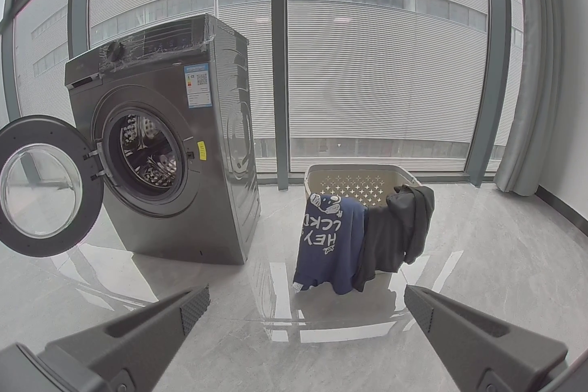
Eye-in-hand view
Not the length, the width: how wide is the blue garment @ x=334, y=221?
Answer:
0.183 m
